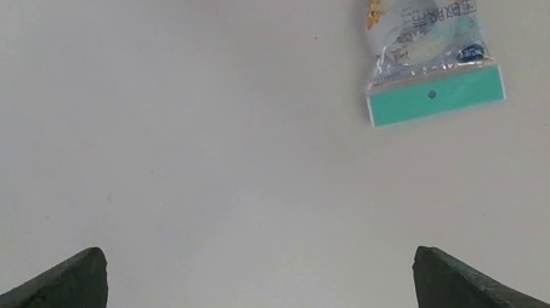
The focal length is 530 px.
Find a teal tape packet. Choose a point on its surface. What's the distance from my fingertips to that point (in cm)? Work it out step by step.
Where the fingertips would meet: pixel (260, 260), depth: about 14.9 cm
Teal tape packet: pixel (436, 77), depth: about 31.2 cm
Ahead = object depth - fingertip depth = 31.2 - 14.9 = 16.3 cm
Right of the fingertips: about 10.3 cm
Down from the fingertips: about -9.0 cm
Straight-line distance = sqrt(ahead^2 + right^2 + down^2) = sqrt(16.3^2 + 10.3^2 + (-9.0)^2) = 21.3 cm
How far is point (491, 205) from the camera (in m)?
0.304
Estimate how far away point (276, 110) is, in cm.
36.7
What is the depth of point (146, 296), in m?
0.407
